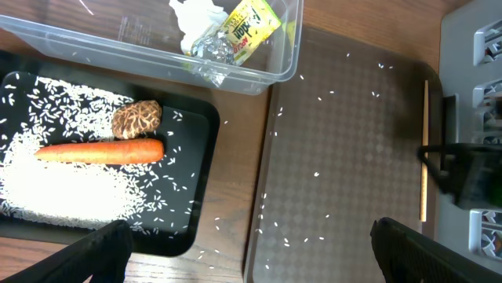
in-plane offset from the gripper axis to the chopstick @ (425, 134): right: 0.288 m and down: 0.102 m
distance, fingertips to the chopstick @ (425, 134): 0.440 m
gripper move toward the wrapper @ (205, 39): left: 0.058 m, up: 0.047 m and forward: 0.268 m
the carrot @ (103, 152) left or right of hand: left
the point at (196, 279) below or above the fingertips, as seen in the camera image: below
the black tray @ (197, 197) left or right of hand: left
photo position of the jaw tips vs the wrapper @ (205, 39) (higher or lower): lower
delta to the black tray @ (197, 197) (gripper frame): left: 0.072 m, down: 0.137 m and forward: 0.193 m
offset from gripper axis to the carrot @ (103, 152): left: 0.174 m and down: 0.068 m
